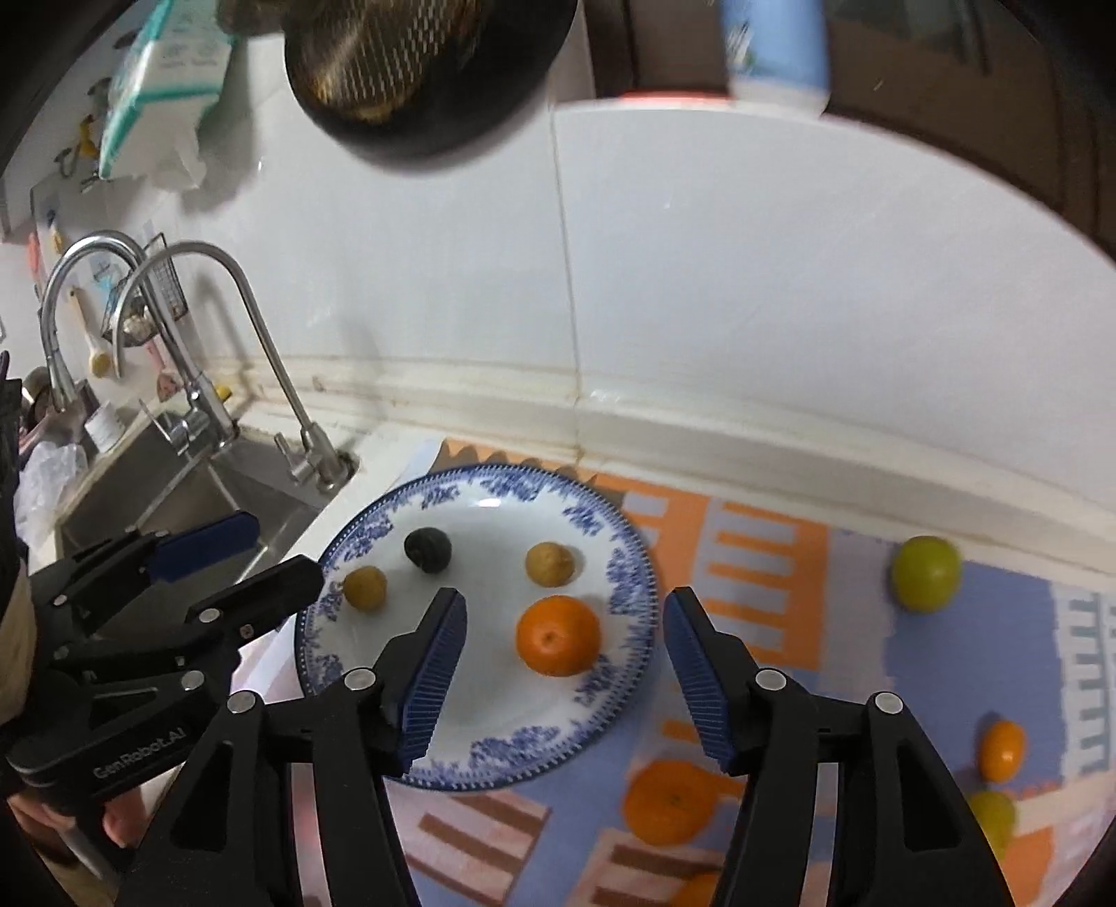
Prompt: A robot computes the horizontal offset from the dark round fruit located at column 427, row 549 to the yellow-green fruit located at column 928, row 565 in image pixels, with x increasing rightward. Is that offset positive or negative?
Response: Positive

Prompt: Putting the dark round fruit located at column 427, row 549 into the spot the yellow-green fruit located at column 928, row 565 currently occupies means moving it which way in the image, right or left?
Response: Right

